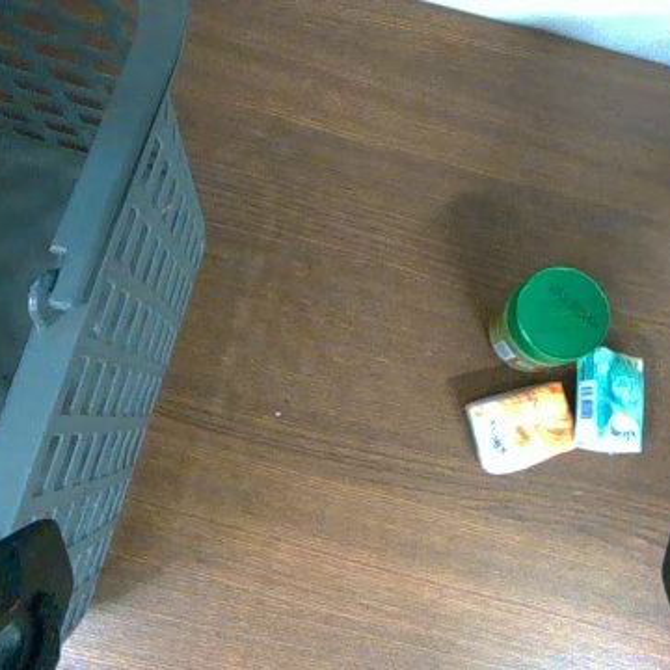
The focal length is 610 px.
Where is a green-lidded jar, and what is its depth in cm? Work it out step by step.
Pixel: (549, 326)
Edge pixels: (519, 288), (580, 356)
Apparent size = √((580 - 519)² + (356 - 288)²) = 91 px
Actual size ≈ 6.3 cm
Depth = focal length × actual size / apparent size = 610 × 6.3 / 91 = 42.2 cm
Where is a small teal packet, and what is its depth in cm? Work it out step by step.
Pixel: (607, 417)
Edge pixels: (609, 350), (609, 451)
Apparent size = 451 - 350 = 101 px
Actual size ≈ 7.6 cm
Depth = focal length × actual size / apparent size = 610 × 7.6 / 101 = 45.9 cm
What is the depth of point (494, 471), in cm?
46.2
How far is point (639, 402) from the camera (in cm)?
46.0
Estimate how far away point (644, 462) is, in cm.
49.2
